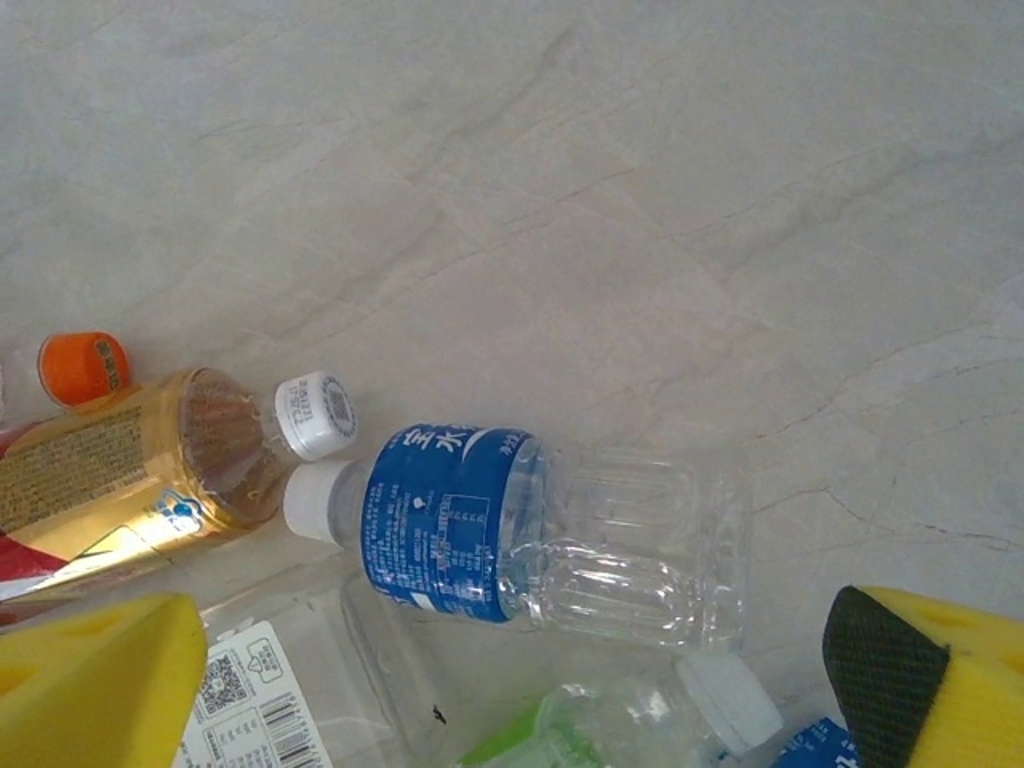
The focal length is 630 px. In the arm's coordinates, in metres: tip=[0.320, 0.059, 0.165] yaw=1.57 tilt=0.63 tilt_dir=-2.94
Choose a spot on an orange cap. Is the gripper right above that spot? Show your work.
Orange cap: pixel (84, 365)
Going straight down, the gripper lands at: (560, 555)
Error right in the picture: about -0.196 m
Error up in the picture: about 0.071 m
Picture right, in the arm's axes = (cos(yaw), sin(yaw)) = (cos(1.57), sin(1.57)) = (0.001, 1.000)
Picture up, in the arm's axes = (-sin(yaw), cos(yaw)) = (-1.000, 0.001)
Move = error right * picture right + error up * picture up = -0.196 * (0.001, 1.000) + 0.071 * (-1.000, 0.001) = (-0.071, -0.196) m
Goal = tip + move = (0.320, 0.059) + (-0.071, -0.196) = (0.249, -0.137) m
Distance to move = sqrt((-0.071)^2 + (-0.196)^2) = 0.208 m
Lined up (within 0.02 m)? 0.208 >= 0.02, so no
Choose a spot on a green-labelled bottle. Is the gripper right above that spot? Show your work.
Green-labelled bottle: pixel (640, 720)
Going straight down, the gripper lands at: (560, 555)
Error right in the picture: about 0.023 m
Error up in the picture: about -0.064 m
Picture right, in the arm's axes = (cos(yaw), sin(yaw)) = (cos(1.57), sin(1.57)) = (0.001, 1.000)
Picture up, in the arm's axes = (-sin(yaw), cos(yaw)) = (-1.000, 0.001)
Move = error right * picture right + error up * picture up = 0.023 * (0.001, 1.000) + (-0.064) * (-1.000, 0.001) = (0.064, 0.023) m
Goal = tip + move = (0.320, 0.059) + (0.064, 0.023) = (0.384, 0.082) m
Distance to move = sqrt(0.064^2 + 0.023^2) = 0.068 m
Lined up (within 0.02 m)? 0.068 >= 0.02, so no
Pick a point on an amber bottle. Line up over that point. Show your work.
Amber bottle: pixel (144, 464)
Going straight down, the gripper lands at: (560, 555)
Error right in the picture: about -0.136 m
Error up in the picture: about 0.029 m
Picture right, in the arm's axes = (cos(yaw), sin(yaw)) = (cos(1.57), sin(1.57)) = (0.001, 1.000)
Picture up, in the arm's axes = (-sin(yaw), cos(yaw)) = (-1.000, 0.001)
Move = error right * picture right + error up * picture up = -0.136 * (0.001, 1.000) + 0.029 * (-1.000, 0.001) = (-0.029, -0.136) m
Goal = tip + move = (0.320, 0.059) + (-0.029, -0.136) = (0.291, -0.077) m
Distance to move = sqrt((-0.029)^2 + (-0.136)^2) = 0.139 m
Lined up already (within 0.02 m)? 0.139 >= 0.02, so no
